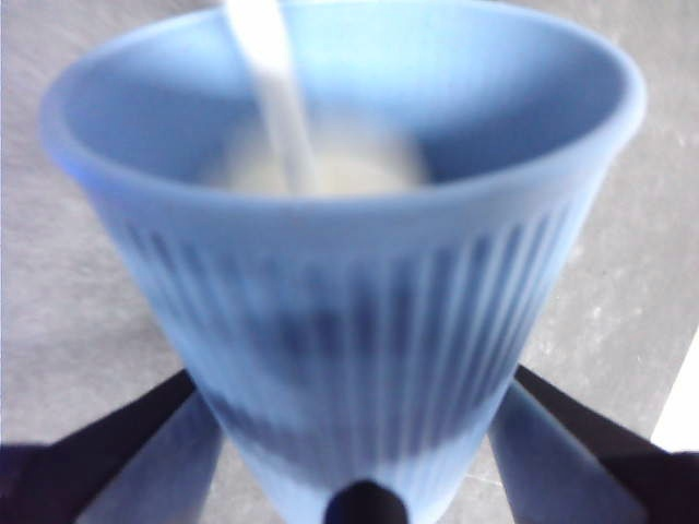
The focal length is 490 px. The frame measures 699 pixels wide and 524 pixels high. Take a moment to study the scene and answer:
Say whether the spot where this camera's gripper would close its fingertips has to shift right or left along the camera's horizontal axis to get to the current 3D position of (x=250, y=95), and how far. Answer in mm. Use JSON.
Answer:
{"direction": "left", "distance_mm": 23}

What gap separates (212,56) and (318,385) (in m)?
0.069

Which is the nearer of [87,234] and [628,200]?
[87,234]

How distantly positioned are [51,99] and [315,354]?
0.051 metres

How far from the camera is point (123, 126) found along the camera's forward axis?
0.081 meters

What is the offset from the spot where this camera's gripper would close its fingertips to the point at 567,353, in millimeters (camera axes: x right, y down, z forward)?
(183, 55, 299)

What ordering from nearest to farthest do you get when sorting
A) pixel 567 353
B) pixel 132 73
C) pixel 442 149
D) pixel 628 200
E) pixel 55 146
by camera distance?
1. pixel 55 146
2. pixel 132 73
3. pixel 442 149
4. pixel 628 200
5. pixel 567 353

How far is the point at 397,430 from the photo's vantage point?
7.7 cm

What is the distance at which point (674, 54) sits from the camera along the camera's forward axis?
1.122ft

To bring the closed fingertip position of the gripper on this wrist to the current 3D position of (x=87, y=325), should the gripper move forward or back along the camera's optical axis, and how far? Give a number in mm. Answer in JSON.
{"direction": "forward", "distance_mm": 45}

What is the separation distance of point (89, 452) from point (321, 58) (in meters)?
0.085

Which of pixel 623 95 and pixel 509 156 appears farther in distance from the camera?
pixel 509 156

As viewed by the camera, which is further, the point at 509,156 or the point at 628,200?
the point at 628,200

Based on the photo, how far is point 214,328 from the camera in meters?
0.064

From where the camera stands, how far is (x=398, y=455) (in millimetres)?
82

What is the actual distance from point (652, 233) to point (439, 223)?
46.1cm

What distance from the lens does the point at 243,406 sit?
0.077 m

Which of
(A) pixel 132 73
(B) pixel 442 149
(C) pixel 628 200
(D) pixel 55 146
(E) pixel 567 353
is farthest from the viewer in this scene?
(E) pixel 567 353

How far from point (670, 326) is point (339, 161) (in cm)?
58.4

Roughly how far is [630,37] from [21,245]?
1.110 feet

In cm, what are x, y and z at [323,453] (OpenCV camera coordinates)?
(-0.6, 3.2, 8.0)

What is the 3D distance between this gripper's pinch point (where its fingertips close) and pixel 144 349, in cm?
10.5

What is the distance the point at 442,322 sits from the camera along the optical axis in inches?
2.40

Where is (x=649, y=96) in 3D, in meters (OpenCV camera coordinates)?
(0.202, -0.114, 0.344)

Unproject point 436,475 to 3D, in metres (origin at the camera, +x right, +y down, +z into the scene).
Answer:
(0.011, 0.030, 0.068)

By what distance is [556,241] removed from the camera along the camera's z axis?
0.209ft

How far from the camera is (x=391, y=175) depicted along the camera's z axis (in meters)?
0.123
